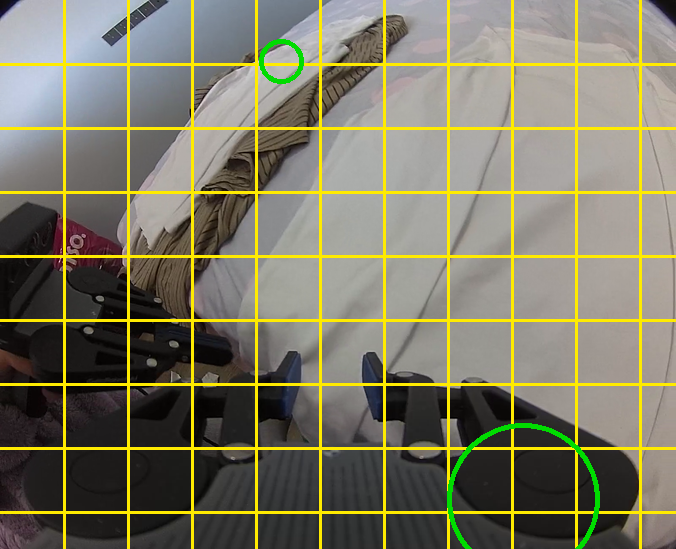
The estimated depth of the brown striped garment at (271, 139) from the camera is 15 in.
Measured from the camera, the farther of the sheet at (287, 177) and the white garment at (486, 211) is the sheet.
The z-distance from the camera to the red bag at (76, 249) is 40 in.
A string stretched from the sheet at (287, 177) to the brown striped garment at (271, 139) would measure 3 in.
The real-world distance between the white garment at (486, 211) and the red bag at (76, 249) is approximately 57 in.
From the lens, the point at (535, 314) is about 7 in away.
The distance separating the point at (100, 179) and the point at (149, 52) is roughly 29 in.
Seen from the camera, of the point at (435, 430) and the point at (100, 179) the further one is the point at (100, 179).
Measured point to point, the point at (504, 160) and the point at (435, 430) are 10 in apart.
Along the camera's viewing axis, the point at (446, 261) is 9 in out.
